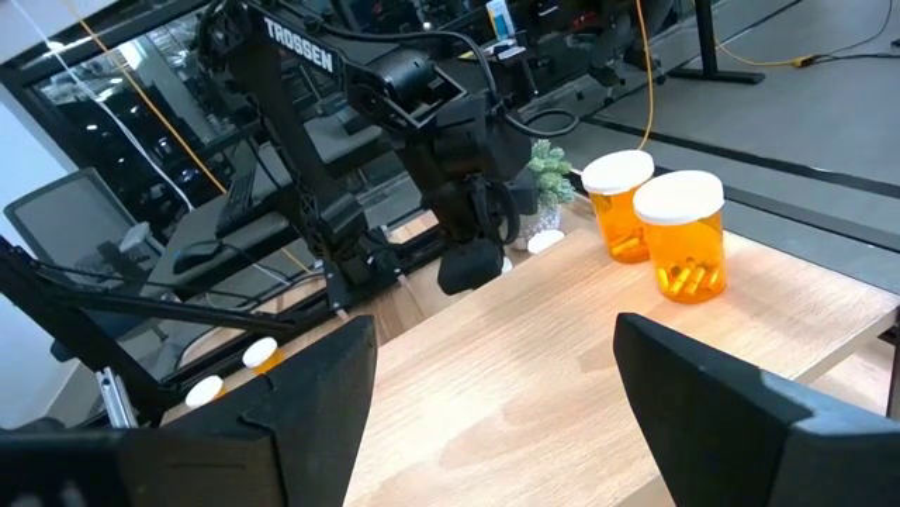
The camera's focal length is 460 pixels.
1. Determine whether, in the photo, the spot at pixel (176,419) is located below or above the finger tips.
below
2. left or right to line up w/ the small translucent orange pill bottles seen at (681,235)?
right
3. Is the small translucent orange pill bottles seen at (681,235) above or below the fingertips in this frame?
above
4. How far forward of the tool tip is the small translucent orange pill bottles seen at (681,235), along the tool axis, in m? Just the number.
0.135
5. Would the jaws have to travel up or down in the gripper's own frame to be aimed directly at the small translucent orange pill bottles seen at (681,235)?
down
